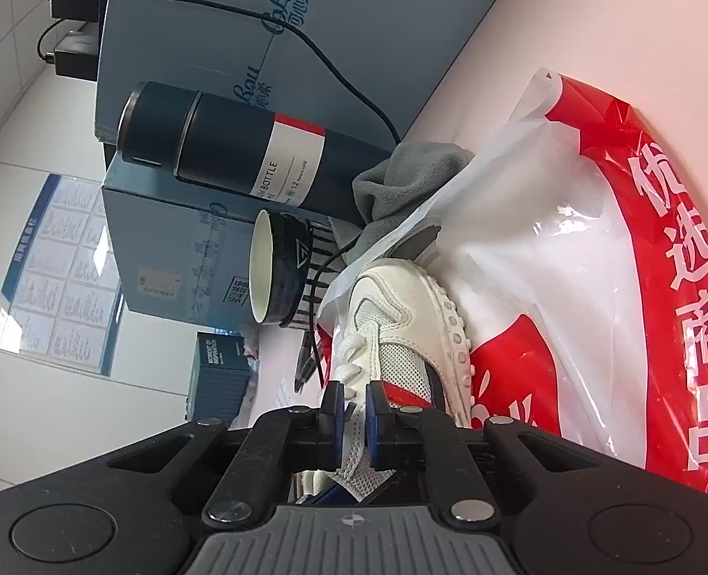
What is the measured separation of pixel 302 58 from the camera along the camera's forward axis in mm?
281

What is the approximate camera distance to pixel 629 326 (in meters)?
0.123

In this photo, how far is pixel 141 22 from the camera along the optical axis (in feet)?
0.775

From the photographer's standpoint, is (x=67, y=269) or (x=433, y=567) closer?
(x=433, y=567)

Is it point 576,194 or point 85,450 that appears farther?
point 85,450

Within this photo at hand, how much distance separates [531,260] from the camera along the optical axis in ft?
0.571

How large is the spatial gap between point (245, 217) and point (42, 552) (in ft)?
1.448

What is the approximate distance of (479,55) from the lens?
0.260 metres

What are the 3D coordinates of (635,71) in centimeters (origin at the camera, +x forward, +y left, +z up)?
(13.5, -12.7, 9.8)

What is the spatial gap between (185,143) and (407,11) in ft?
0.614

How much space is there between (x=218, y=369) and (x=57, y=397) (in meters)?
1.680

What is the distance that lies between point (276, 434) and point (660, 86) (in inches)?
7.50

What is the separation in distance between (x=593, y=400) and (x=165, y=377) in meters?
2.209

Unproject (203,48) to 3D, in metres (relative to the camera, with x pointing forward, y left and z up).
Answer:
(0.265, 0.115, 0.185)

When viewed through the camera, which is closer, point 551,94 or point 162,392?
point 551,94

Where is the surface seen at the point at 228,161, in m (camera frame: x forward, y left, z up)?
(0.266, 0.086, 0.087)

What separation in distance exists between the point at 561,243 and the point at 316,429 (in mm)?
133

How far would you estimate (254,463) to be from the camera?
0.234 ft

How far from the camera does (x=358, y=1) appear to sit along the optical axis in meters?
0.246

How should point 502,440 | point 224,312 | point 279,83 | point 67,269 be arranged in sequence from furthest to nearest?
point 67,269 → point 224,312 → point 279,83 → point 502,440

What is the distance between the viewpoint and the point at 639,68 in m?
0.132

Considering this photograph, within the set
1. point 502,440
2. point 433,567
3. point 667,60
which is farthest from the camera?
point 667,60

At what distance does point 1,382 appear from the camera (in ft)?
5.084
